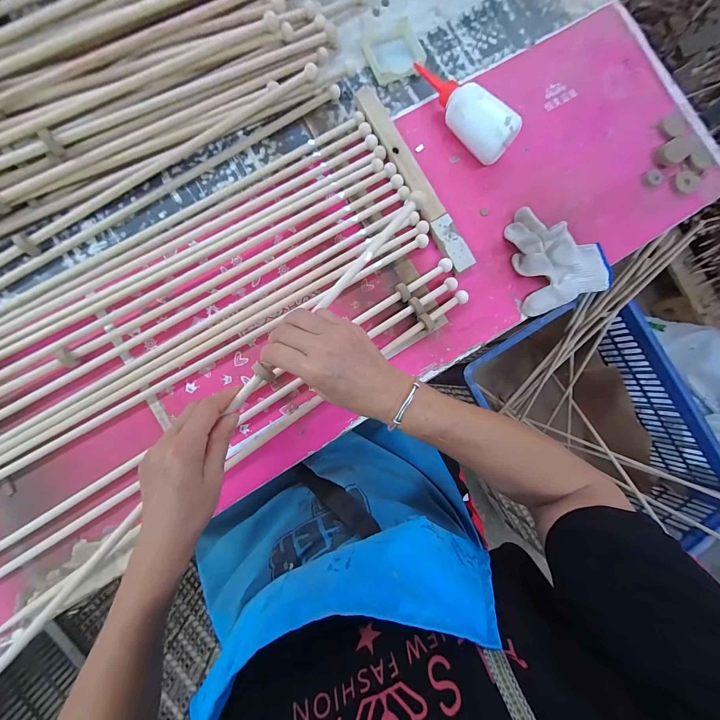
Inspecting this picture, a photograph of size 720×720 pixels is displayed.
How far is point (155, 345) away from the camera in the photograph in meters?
0.401

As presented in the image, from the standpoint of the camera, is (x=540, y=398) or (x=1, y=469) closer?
(x=1, y=469)

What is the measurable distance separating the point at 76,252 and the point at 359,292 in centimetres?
37.4

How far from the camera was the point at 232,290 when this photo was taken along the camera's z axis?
416mm

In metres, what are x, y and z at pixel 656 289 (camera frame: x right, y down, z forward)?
(1.126, -0.269, 1.162)

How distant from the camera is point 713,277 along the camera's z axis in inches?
40.39

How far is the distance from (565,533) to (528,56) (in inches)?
25.80

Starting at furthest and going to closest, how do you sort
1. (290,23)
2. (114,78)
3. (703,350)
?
(703,350) → (290,23) → (114,78)

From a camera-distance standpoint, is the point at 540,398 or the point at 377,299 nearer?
the point at 377,299

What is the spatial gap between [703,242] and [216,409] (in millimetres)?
1535

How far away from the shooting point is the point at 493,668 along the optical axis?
164 millimetres

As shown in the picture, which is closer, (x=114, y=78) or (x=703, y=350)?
(x=114, y=78)

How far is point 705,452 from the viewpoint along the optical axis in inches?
29.38

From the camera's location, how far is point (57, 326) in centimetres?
38.2

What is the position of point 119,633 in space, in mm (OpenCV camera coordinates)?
(-193, 219, 246)

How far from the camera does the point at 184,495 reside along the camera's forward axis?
26.2 centimetres

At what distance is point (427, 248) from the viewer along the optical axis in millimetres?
441

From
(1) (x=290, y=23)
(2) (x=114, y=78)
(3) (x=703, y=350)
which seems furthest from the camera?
(3) (x=703, y=350)

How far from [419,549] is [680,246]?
2.658 ft

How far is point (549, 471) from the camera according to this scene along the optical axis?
293 mm

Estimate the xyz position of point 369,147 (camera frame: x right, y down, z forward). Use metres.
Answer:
(0.014, -0.301, 0.434)

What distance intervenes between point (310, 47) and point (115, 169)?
1.022 feet

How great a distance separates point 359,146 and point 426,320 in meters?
0.266
